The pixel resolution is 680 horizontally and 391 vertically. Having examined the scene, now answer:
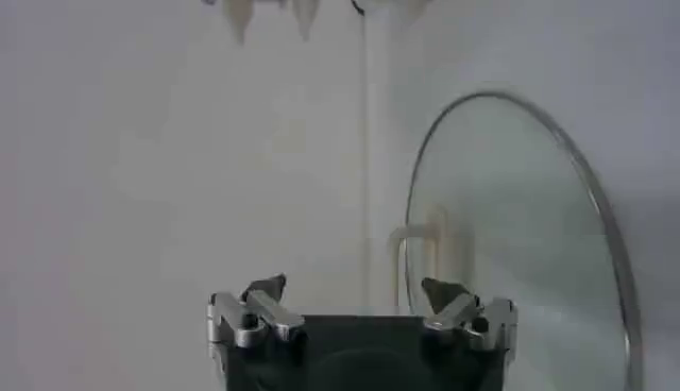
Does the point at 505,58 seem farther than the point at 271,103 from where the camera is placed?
No

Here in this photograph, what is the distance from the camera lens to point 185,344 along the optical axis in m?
0.643

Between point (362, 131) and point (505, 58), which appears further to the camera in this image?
point (362, 131)

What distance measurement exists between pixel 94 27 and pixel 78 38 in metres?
0.033

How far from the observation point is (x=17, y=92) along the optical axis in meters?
0.579

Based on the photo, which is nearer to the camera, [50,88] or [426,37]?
[426,37]

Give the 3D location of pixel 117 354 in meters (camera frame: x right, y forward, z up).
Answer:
(-0.406, 0.632, -0.280)

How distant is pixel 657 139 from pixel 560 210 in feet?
0.193

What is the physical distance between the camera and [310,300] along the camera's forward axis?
0.660 metres

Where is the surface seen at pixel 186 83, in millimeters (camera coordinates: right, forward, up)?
(-270, 610, 204)

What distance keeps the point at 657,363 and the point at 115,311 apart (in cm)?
73.3

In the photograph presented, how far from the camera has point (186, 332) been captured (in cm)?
64.1

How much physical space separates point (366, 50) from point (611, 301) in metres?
0.567

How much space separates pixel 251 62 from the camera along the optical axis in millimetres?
619

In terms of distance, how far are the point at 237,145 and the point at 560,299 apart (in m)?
0.554

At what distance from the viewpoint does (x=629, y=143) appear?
5.80 inches

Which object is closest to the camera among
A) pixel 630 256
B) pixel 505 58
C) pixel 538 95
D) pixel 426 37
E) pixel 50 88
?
pixel 630 256

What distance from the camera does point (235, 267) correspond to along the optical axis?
0.642 m

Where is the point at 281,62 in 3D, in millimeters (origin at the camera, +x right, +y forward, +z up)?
(-107, 625, 246)

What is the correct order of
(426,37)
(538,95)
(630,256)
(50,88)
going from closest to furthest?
(630,256)
(538,95)
(426,37)
(50,88)

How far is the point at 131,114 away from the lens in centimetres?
60.4

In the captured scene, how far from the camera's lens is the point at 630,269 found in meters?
0.149

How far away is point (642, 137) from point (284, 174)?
0.547 m
